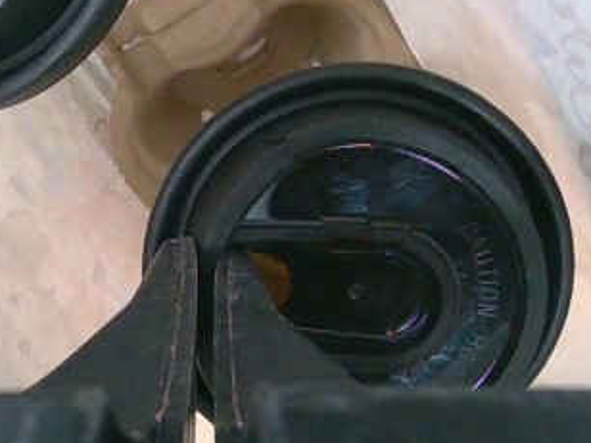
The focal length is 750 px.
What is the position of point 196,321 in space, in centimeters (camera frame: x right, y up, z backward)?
(-1.3, -1.3, -10.1)

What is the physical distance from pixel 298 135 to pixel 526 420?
11.1 cm

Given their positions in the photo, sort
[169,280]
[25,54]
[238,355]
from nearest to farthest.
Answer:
[238,355]
[169,280]
[25,54]

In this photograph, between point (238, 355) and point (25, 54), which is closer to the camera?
point (238, 355)

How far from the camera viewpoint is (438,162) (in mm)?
145

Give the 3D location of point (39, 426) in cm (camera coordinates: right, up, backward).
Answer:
(-1.1, -0.9, -3.2)

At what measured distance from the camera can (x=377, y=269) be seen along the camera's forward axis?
0.15 metres

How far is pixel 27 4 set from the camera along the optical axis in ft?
0.42

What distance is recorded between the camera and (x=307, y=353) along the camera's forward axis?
0.09 metres

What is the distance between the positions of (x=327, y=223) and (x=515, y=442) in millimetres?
114

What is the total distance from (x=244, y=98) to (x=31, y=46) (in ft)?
0.14

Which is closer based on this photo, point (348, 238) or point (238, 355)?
point (238, 355)

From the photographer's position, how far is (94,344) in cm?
9.2

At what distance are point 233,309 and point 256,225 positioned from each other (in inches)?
1.64

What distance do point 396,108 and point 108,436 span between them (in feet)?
0.40

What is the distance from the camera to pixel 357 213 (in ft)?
0.49

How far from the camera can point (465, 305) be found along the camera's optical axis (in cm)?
15.3

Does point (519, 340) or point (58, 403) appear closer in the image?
point (58, 403)

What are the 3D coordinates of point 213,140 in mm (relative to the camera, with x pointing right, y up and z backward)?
(-17, 16, -151)

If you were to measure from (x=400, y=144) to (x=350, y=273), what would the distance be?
0.090 ft

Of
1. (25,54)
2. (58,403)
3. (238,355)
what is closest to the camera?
(58,403)

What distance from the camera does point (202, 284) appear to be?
129 mm

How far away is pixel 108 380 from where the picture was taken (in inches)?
3.15
